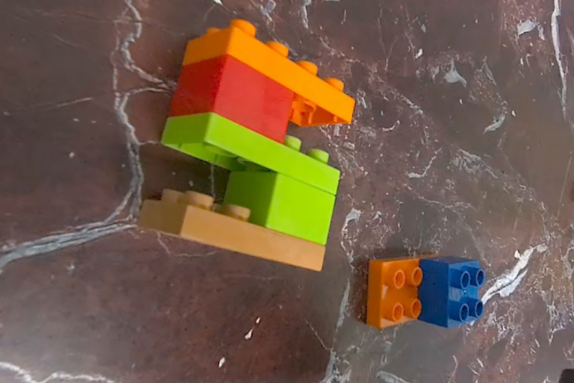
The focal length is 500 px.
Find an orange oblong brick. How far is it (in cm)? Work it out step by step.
Position in the image: (322, 106)
Opposite edges: (202, 36), (352, 116)
Size in pixels = sqrt((352 - 202)^2 + (116 - 36)^2) = 170 px
Real size ≈ 6.7 cm
Depth = focal length * real size / size in pixels = 500 * 6.7 / 170 = 19.7 cm
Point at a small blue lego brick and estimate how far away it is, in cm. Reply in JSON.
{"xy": [451, 305], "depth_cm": 26.7}
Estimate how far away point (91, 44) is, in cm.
16.6
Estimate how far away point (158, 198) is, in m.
0.183
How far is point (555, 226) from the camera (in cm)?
43.6
